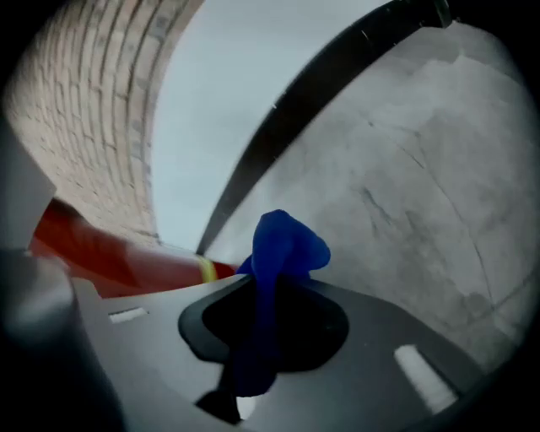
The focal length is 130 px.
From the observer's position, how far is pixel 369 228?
135mm

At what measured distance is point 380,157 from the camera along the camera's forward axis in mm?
130

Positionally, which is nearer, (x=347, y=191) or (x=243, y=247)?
(x=347, y=191)

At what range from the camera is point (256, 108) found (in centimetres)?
24.4

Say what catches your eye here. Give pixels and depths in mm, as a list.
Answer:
- blue cloth (283, 240): 99 mm

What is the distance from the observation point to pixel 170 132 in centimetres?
27.2

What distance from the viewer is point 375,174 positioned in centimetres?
13.6

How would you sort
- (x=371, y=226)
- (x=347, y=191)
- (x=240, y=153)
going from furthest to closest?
(x=240, y=153)
(x=347, y=191)
(x=371, y=226)

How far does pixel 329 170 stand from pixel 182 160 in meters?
0.413

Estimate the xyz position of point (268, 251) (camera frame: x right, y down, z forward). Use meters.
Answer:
(0.001, 0.030, 0.096)

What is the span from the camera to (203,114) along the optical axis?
0.808ft

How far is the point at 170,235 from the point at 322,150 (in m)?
0.981

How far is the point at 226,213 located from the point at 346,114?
0.522 metres

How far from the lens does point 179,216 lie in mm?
568

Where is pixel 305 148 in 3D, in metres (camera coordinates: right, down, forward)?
(0.083, -0.138, 0.255)

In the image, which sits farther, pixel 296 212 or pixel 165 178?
pixel 165 178

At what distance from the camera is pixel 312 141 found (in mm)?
243

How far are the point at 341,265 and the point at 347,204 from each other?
0.086 meters
